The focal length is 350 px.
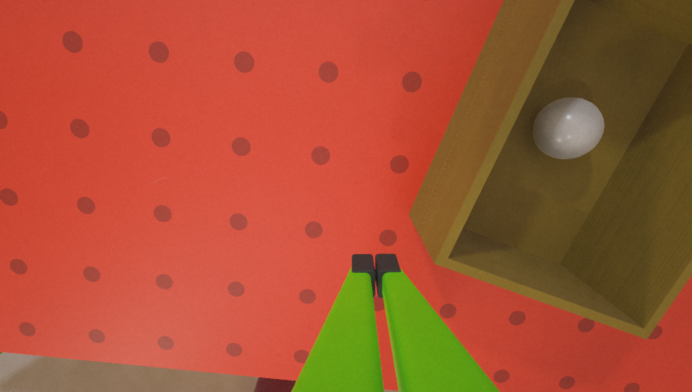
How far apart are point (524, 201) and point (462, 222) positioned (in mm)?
111

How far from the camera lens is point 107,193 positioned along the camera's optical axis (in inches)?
10.64

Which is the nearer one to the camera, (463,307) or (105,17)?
(105,17)

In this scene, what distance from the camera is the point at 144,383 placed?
62.4 centimetres

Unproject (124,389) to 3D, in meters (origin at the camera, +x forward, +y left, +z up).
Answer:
(0.608, 0.380, -0.331)

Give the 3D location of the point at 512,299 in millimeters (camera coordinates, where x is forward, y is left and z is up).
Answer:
(292, -136, -85)

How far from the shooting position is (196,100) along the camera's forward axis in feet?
0.827

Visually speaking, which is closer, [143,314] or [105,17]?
[105,17]

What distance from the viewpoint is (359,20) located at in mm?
238

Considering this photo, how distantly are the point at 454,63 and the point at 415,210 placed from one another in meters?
0.105

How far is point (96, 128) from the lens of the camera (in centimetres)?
25.8

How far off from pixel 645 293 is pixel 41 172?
414 millimetres

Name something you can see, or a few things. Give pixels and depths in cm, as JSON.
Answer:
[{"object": "bin", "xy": [591, 205], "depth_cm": 26.7}, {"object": "ball", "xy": [568, 128], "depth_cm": 21.6}]

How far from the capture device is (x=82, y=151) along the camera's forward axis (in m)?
0.262

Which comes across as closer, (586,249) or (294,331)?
(586,249)

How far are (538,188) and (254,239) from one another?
22.0 cm

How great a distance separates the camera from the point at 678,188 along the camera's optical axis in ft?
0.687

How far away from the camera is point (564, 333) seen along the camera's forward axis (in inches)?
11.80
